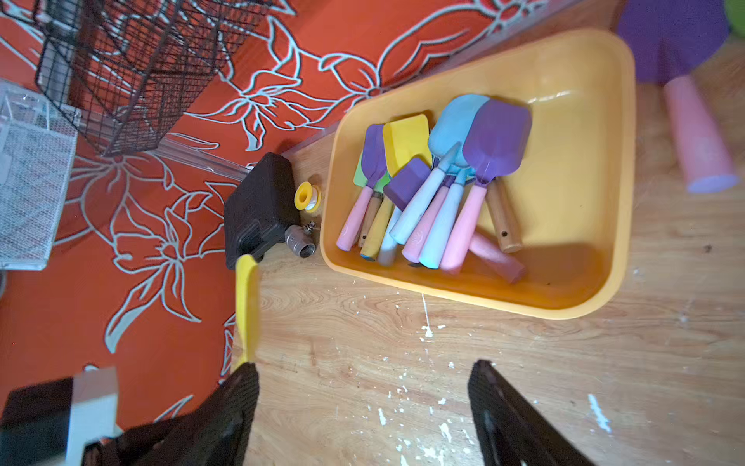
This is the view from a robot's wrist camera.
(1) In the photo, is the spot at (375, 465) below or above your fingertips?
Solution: In the photo, the spot at (375, 465) is below the fingertips.
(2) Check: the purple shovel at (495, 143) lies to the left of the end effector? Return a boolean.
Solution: false
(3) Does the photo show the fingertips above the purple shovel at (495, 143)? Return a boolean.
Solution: False.
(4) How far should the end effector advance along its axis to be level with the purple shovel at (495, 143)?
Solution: About 24.6 centimeters, forward only.
